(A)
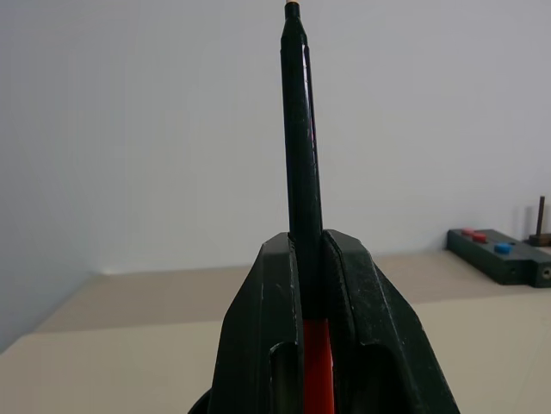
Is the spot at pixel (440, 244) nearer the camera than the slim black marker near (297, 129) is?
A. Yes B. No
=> B
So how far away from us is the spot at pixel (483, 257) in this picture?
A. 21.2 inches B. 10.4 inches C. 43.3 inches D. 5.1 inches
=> A
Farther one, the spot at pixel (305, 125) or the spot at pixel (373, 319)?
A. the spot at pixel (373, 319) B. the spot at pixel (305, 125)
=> B
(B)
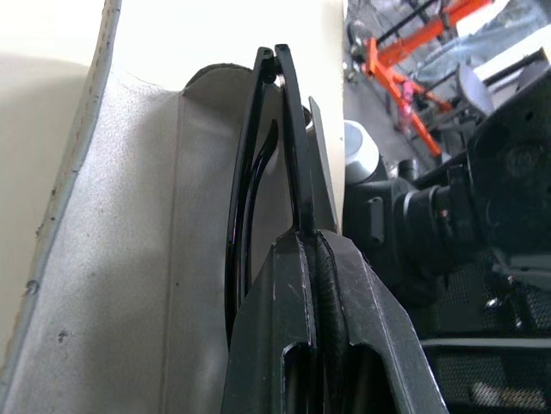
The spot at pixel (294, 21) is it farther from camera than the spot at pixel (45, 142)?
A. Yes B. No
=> A
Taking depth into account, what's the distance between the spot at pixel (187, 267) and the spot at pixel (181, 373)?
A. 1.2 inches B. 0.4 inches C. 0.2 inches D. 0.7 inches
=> A
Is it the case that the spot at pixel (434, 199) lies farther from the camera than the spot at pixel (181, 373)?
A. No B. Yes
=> B
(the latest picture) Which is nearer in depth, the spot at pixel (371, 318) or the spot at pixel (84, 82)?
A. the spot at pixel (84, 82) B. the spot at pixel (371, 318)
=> B
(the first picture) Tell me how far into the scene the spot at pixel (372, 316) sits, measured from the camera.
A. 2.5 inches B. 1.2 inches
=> A
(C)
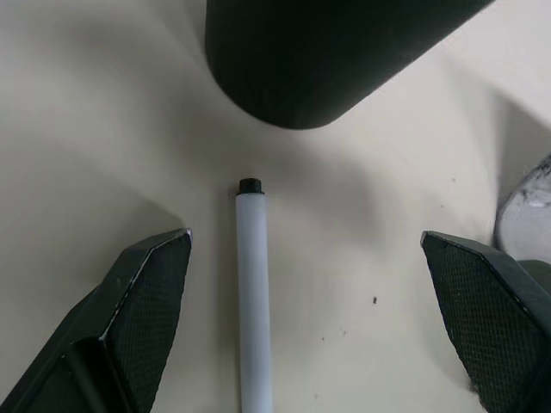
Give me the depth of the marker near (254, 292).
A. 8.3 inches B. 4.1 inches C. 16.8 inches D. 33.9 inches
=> B
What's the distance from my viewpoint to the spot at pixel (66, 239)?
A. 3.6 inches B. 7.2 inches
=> A
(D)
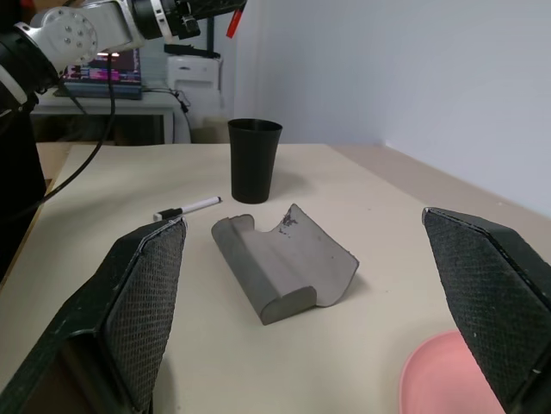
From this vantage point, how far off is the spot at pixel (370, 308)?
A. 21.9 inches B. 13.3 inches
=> B
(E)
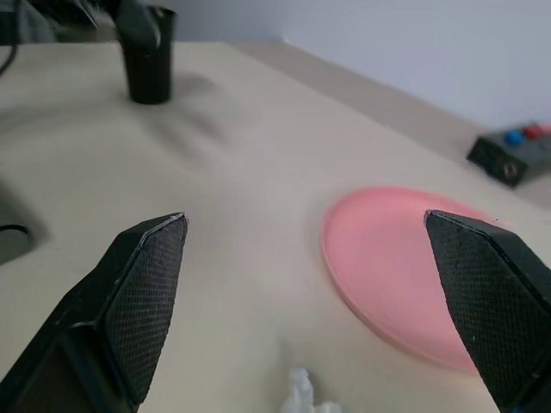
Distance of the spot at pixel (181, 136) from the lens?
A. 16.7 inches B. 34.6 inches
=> A
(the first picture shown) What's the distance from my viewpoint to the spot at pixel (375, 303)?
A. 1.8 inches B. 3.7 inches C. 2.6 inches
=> C
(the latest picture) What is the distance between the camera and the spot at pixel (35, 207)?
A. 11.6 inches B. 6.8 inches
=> A
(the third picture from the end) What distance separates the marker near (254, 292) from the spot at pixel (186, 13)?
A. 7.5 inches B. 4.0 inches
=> B
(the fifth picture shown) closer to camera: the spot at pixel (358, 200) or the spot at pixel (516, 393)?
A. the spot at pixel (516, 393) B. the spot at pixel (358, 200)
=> A
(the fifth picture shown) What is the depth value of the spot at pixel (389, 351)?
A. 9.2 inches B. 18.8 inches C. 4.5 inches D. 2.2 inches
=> A
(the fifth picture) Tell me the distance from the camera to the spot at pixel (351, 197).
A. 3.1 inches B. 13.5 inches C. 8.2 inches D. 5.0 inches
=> B
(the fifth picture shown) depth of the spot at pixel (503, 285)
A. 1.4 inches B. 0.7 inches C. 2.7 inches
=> C
